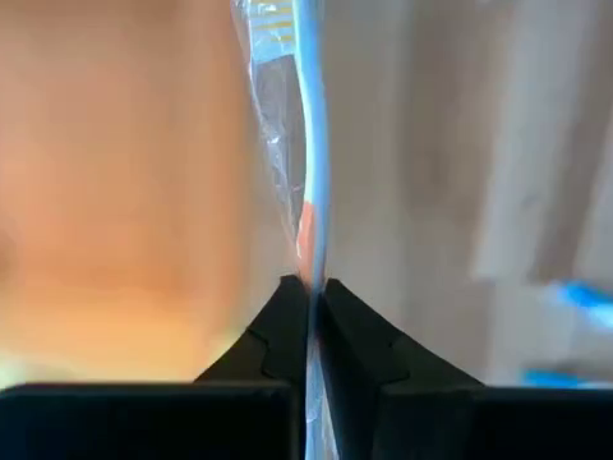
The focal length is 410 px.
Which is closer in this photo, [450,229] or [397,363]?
[397,363]

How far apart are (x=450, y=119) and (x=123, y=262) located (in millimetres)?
195

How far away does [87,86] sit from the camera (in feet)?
0.715

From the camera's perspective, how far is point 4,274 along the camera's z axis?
25.5cm

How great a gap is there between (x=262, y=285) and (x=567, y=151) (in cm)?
16.0

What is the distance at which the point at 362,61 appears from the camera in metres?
0.196

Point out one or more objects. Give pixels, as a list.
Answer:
- wrapped toothbrush [304, 152]

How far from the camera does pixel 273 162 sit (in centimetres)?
21.4

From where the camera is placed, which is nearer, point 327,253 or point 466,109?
point 466,109

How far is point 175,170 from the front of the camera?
22.2 cm

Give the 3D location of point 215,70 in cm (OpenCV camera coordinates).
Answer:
(-4.7, -8.0, 20.6)

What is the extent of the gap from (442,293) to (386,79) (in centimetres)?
10.9

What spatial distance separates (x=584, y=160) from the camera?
7.59 inches

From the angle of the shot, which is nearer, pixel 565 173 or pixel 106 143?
pixel 565 173

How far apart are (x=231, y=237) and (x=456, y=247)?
0.116 metres

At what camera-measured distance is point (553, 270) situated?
206mm

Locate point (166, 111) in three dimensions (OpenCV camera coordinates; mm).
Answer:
(-75, -63, 215)

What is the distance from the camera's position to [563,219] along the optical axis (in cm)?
20.0
